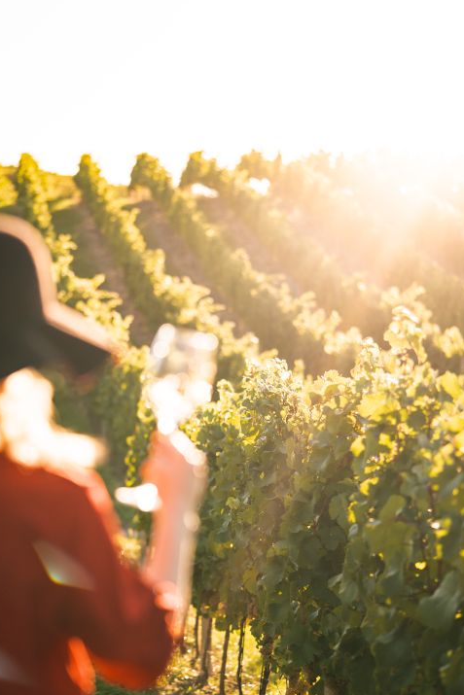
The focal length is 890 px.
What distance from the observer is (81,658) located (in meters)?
1.59

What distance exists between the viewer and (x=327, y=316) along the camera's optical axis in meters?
32.3

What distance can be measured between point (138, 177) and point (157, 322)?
33.4 m

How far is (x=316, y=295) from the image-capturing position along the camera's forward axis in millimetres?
35258

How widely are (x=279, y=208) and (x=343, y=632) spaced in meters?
50.7

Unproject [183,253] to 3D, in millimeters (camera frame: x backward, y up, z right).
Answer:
(-45388, 4778, -2466)

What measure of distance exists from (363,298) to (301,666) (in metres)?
25.6

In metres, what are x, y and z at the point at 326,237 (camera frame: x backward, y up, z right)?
(-48.34, 5.91, 5.07)

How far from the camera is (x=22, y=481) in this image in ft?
4.74

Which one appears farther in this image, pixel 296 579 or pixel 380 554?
pixel 296 579

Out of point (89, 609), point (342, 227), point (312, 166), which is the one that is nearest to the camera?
point (89, 609)

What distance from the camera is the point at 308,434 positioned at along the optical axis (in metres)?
5.33

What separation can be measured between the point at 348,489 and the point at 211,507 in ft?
10.8

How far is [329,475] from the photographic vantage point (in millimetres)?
4662

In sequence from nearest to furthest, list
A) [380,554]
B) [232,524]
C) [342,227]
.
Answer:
[380,554], [232,524], [342,227]

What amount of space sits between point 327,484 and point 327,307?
29.2 metres

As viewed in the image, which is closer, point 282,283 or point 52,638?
point 52,638

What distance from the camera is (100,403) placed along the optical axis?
22010mm

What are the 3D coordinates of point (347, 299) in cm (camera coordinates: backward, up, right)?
(-3146, 167, 406)

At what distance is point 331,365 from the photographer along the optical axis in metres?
22.3

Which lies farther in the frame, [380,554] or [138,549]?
[138,549]

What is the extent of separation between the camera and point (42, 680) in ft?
4.79

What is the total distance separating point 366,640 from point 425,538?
0.62m
